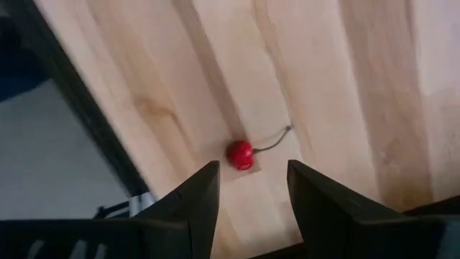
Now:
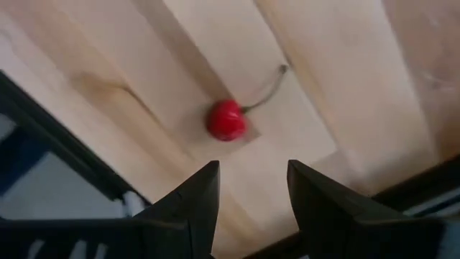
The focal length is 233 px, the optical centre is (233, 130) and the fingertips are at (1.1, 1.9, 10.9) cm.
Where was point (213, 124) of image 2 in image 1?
[231, 155]
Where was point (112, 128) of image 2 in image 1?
[152, 141]
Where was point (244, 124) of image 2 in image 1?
[253, 161]
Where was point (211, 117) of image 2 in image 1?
[230, 150]
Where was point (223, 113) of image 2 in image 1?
[240, 149]
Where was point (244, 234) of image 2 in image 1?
[228, 247]
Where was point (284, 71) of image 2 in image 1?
[289, 129]
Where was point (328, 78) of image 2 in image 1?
[316, 141]
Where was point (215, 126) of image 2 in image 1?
[232, 157]
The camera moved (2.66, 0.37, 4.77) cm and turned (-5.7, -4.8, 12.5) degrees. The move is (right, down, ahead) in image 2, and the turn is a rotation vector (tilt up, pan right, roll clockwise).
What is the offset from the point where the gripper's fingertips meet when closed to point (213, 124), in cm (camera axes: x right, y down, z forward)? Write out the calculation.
Match in image 1: (231, 155)
Lens distortion: small
Corrected for the turn = (231, 155) rotated by (5.7, 4.8, -12.5) degrees = (253, 130)
Shift in x = 253 - 213 = 40 px
Pixels from centre = 253 - 233 = 20 px
Depth = (focal length · move right - pixels from centre · move ahead) / shift = (233 · 2.66 - 20 · 4.77) / 40 = (619.78 - 95.4) / 40 = 524.38 / 40 = 13.1 cm
Right of the camera = (x - centre x) · depth / focal length = (213 - 233) · 13.1 / 233 = -1.1 cm
Down from the camera = (y - centre y) · depth / focal length = (124 - 130) · 13.1 / 233 = -0.3 cm
Offset = (right, down, depth) - fingertips = (-1.1, -0.3, 13.1) - (1.1, 1.9, 10.9) = (-2.2, -2.2, 2.2) cm
Between the fingers? no
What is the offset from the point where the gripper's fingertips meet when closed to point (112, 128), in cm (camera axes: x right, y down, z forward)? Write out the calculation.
Match in image 1: (152, 141)
Lens distortion: small
Corrected for the turn = (152, 141) rotated by (5.7, 4.8, -12.5) degrees = (175, 133)
Shift in x = 175 - 112 = 63 px
Pixels from centre = 175 - 233 = -58 px
Depth = (focal length · move right - pixels from centre · move ahead) / shift = (233 · 2.66 - (-58) · 4.77) / 63 = (619.78 - (-276.66)) / 63 = 896.44 / 63 = 14.2 cm
Right of the camera = (x - centre x) · depth / focal length = (112 - 233) · 14.2 / 233 = -7.4 cm
Down from the camera = (y - centre y) · depth / focal length = (128 - 130) · 14.2 / 233 = -0.1 cm
Offset = (right, down, depth) - fingertips = (-7.4, -0.1, 14.2) - (1.1, 1.9, 10.9) = (-8.5, -2.0, 3.3) cm
Between the fingers? no
